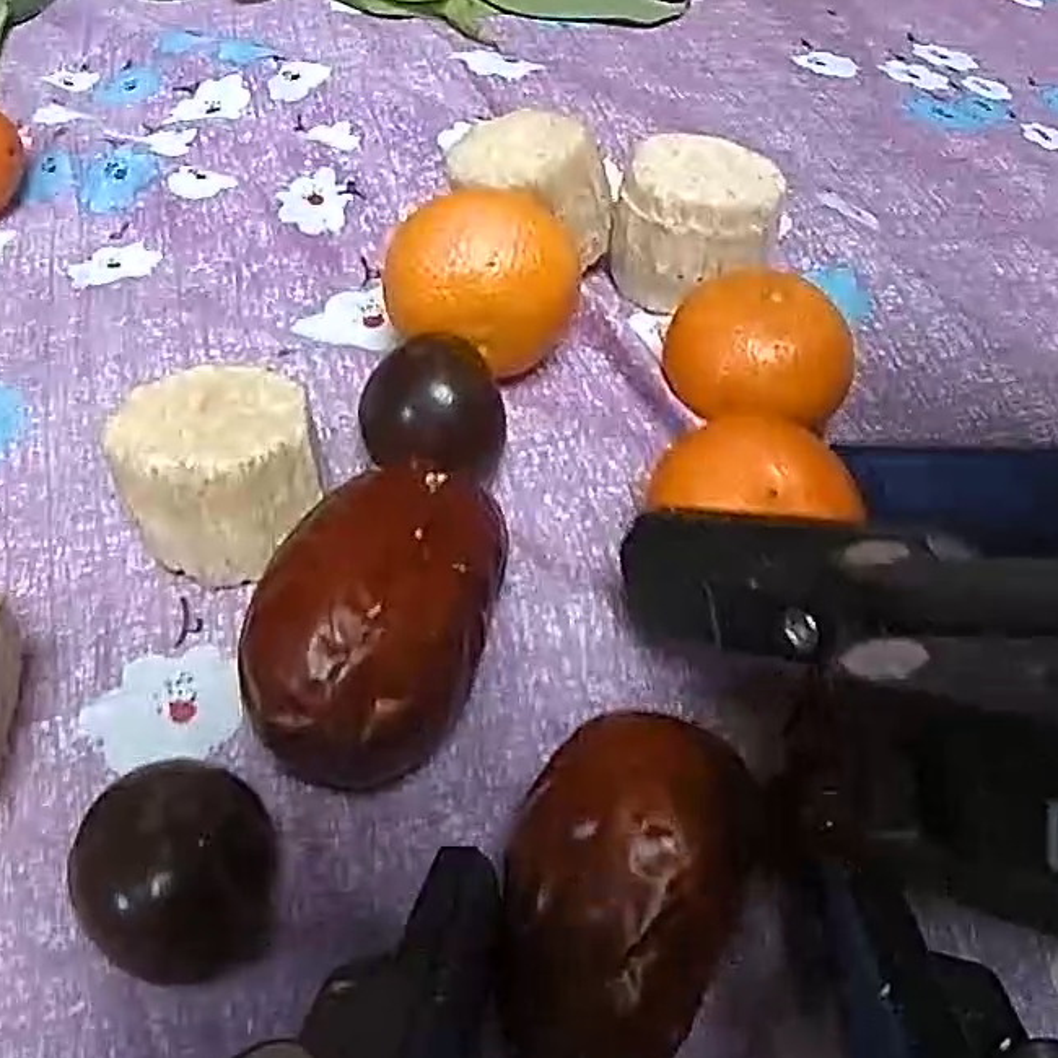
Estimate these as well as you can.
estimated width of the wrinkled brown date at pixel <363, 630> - 1.2 inches
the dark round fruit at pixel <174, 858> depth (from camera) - 4.1 inches
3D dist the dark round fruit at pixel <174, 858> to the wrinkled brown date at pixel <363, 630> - 1.4 inches
